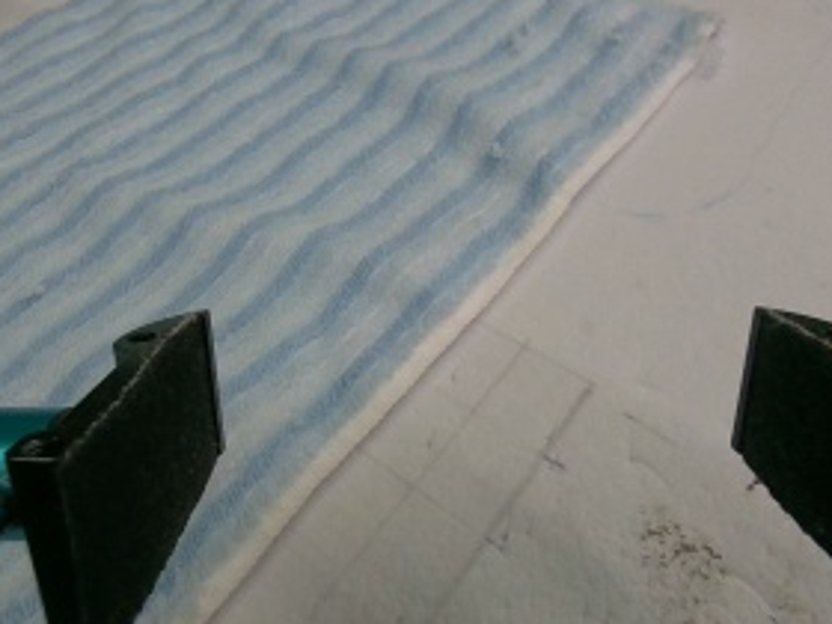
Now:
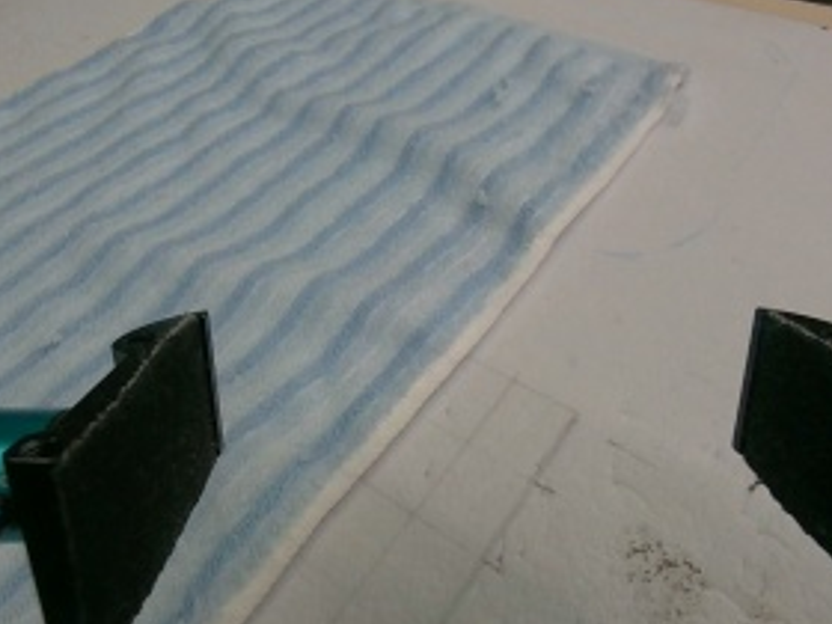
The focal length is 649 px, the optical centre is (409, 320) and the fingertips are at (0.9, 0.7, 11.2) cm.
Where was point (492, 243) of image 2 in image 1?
[505, 199]
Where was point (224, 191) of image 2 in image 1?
[222, 138]
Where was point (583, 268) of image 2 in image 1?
[603, 229]
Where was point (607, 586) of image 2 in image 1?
[619, 570]
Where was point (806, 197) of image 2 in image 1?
out of view
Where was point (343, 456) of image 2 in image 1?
[339, 422]
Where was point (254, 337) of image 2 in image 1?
[248, 293]
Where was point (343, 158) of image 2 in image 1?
[349, 106]
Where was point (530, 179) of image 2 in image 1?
[548, 132]
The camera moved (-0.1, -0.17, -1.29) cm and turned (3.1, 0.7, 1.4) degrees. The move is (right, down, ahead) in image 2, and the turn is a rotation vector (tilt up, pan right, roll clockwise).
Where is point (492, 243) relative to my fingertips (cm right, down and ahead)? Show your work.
In image 1: (505, 199)
Lens distortion: small
Corrected for the turn = (505, 199) rotated by (-3.1, -0.7, -1.4) degrees = (494, 233)
Parallax in y = 233 - 243 = -10 px
Pixels from centre = 233 - 320 = -87 px
Depth = (focal length × move down - pixels from centre × move ahead) / parallax = (649 × (-0.17) - (-87) × (-1.29)) / (-10) = (-110.33 - 112.23) / (-10) = -222.56 / (-10) = 22.3 cm
Right of the camera = (x - centre x) × depth / focal length = (492 - 409) × 22.3 / 649 = 2.9 cm
Down from the camera = (y - centre y) × depth / focal length = (243 - 320) × 22.3 / 649 = -2.6 cm
From the fingertips = (right, down, depth) - fingertips = (2.9, -2.6, 22.3) - (0.9, 0.7, 11.2) = (2.0, -3.3, 11.1) cm
Between the fingers? no
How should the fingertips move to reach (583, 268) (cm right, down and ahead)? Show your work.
In image 1: (603, 229)
Lens distortion: small
Corrected for the turn = (603, 229) rotated by (-3.1, -0.7, -1.4) degrees = (591, 260)
Parallax in x = 591 - 583 = 8 px, too small to triangulate
Depth by eye ≈ 20.8 cm
Right of the camera = (x - centre x) × depth / focal length = (583 - 409) × 20.8 / 649 = 5.6 cm
Down from the camera = (y - centre y) × depth / focal length = (268 - 320) × 20.8 / 649 = -1.7 cm
From the fingertips = (right, down, depth) - fingertips = (5.6, -1.7, 20.8) - (0.9, 0.7, 11.2) = (4.7, -2.4, 9.6) cm
Between the fingers? no
